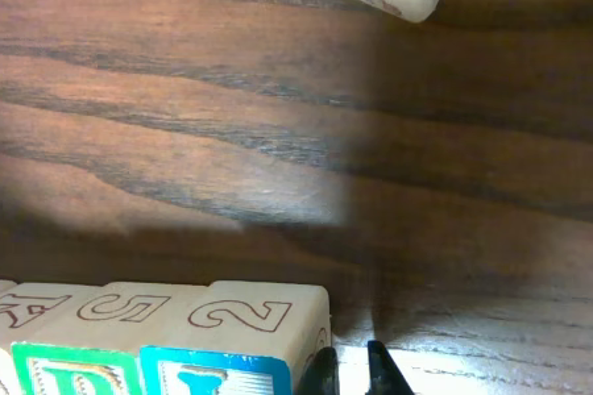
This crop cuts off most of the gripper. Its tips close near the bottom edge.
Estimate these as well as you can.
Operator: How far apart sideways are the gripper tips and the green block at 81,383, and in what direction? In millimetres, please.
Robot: left 51
